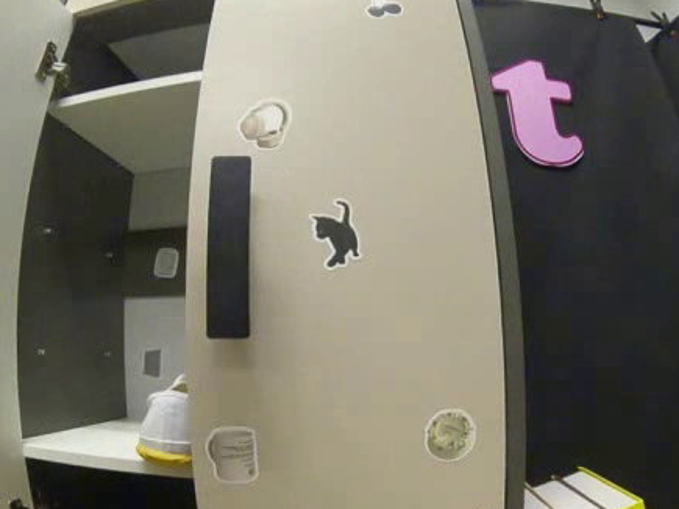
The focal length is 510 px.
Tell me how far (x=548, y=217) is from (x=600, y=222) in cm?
11.0

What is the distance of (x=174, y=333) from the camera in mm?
700

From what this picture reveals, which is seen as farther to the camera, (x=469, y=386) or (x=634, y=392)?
(x=634, y=392)

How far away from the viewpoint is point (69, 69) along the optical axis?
1.770ft

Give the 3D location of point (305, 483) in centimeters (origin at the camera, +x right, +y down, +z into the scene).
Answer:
(-3.0, 21.6, 37.5)

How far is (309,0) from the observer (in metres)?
0.50

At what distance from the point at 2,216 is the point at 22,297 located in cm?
11.1

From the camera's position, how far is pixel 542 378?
0.82m

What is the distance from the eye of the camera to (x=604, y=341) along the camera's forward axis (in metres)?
0.82

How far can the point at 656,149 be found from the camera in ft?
2.98

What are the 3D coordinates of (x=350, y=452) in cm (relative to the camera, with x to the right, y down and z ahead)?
(0.9, 18.4, 38.0)

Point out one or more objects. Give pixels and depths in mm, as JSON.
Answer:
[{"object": "shoe", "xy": [166, 428], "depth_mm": 429}]

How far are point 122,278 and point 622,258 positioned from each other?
2.931ft

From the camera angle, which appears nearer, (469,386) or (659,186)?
(469,386)

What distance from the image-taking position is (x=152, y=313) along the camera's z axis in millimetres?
711

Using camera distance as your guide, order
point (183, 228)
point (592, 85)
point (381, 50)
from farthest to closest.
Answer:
point (592, 85)
point (183, 228)
point (381, 50)

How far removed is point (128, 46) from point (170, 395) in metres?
0.58

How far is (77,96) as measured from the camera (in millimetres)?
531
